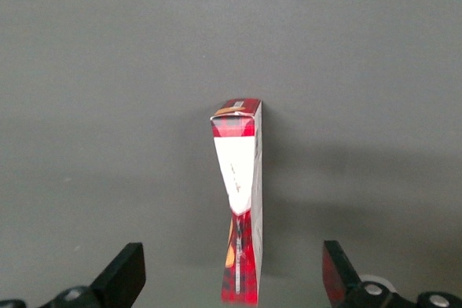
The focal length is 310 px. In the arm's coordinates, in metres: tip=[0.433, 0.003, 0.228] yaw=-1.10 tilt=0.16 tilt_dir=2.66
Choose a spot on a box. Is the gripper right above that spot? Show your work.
Box: pixel (236, 122)
Spot straight below the gripper: (255, 172)
Error right in the picture ≈ -0.012 m
Error up in the picture ≈ 0.049 m
Picture right, in the arm's axes = (cos(yaw), sin(yaw)) = (cos(-1.10), sin(-1.10)) = (0.454, -0.891)
Picture up, in the arm's axes = (-sin(yaw), cos(yaw)) = (0.891, 0.454)
Move = error right × picture right + error up × picture up = -0.012 × (0.454, -0.891) + 0.049 × (0.891, 0.454) = (0.038, 0.033) m
Target = tip + move = (0.433, 0.003) + (0.038, 0.033) = (0.471, 0.036) m
Distance to move = √(0.038² + 0.033²) = 0.050 m
Lined up (within 0.02 m)? 0.050 ≥ 0.02, so no
